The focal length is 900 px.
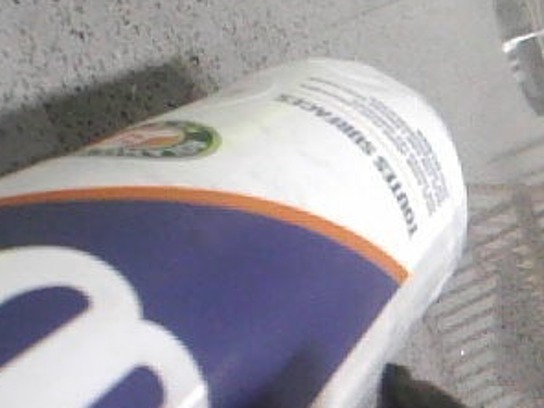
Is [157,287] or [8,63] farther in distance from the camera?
[8,63]

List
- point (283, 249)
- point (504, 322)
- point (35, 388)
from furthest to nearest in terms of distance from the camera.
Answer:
point (504, 322) > point (283, 249) > point (35, 388)

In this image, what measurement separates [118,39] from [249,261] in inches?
5.51

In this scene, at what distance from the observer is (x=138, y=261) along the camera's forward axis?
11.0 cm

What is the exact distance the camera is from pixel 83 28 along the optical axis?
23.2cm

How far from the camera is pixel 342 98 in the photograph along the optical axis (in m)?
0.18

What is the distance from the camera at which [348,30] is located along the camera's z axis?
41.1 centimetres

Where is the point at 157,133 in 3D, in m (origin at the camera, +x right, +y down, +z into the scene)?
(-0.019, -0.012, 0.148)

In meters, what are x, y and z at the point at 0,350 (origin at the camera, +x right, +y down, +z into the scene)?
(-0.027, 0.015, 0.088)

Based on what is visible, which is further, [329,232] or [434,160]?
[434,160]

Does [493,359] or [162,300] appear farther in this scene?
[493,359]

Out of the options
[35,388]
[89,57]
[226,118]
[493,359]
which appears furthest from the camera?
[493,359]

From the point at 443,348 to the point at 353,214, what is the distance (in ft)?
0.93

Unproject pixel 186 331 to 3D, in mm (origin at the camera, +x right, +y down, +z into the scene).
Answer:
(-10, 15, 106)

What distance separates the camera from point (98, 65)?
0.23 metres

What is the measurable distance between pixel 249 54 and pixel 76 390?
0.24 metres

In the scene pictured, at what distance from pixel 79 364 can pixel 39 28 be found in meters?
0.14

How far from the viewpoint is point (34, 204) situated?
0.11 m

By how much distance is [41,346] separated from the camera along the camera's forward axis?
91 millimetres

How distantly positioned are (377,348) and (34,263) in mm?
66

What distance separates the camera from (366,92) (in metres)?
0.18

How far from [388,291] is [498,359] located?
0.36 m

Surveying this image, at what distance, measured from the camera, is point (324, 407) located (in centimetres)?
12.8
